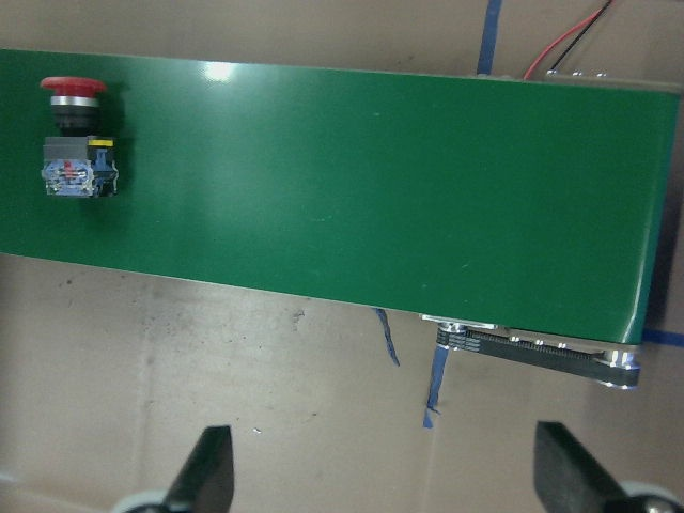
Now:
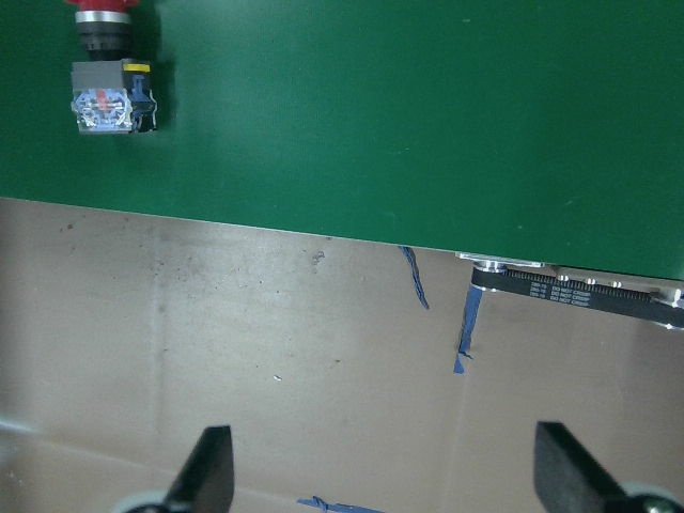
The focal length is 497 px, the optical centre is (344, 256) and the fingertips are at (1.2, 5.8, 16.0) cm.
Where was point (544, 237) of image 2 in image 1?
[501, 302]
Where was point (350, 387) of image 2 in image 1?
[325, 440]
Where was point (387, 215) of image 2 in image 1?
[362, 279]
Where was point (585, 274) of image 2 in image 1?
[533, 335]
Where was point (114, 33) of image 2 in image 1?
[83, 114]
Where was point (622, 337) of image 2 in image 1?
[575, 395]
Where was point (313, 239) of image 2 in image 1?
[294, 299]
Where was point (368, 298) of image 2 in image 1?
[343, 355]
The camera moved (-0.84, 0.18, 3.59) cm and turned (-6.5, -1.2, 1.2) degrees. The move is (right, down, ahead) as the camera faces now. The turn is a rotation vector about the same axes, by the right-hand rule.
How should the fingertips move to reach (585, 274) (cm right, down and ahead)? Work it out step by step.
Match in image 1: (533, 335)
Lens distortion: small
With the camera's turn undone = (533, 335) rotated by (6.5, 1.2, -1.2) degrees = (544, 274)
Parallax in x = 544 - 585 = -41 px
Pixels from centre = 544 - 344 = 200 px
Depth = (focal length × move right - pixels from centre × move ahead) / parallax = (497 × (-0.84) - 200 × 3.59) / (-41) = (-417.48 - 718) / (-41) = -1135.48 / (-41) = 27.7 cm
Right of the camera = (x - centre x) × depth / focal length = (585 - 344) × 27.7 / 497 = 13.4 cm
Down from the camera = (y - centre y) × depth / focal length = (274 - 256) × 27.7 / 497 = 1.0 cm
From the fingertips = (right, down, depth) - fingertips = (13.4, 1.0, 27.7) - (1.2, 5.8, 16.0) = (12.2, -4.8, 11.7) cm
Between the fingers? no
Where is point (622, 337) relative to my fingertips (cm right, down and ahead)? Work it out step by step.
Match in image 1: (575, 395)
Lens distortion: small
With the camera's turn undone = (575, 395) rotated by (6.5, 1.2, -1.2) degrees = (584, 332)
Parallax in x = 584 - 622 = -38 px
Pixels from centre = 584 - 344 = 240 px
Depth = (focal length × move right - pixels from centre × move ahead) / parallax = (497 × (-0.84) - 240 × 3.59) / (-38) = (-417.48 - 861.6) / (-38) = -1279.08 / (-38) = 33.7 cm
Right of the camera = (x - centre x) × depth / focal length = (622 - 344) × 33.7 / 497 = 18.9 cm
Down from the camera = (y - centre y) × depth / focal length = (337 - 256) × 33.7 / 497 = 5.5 cm
From the fingertips = (right, down, depth) - fingertips = (18.9, 5.5, 33.7) - (1.2, 5.8, 16.0) = (17.7, -0.3, 17.7) cm
Between the fingers? no
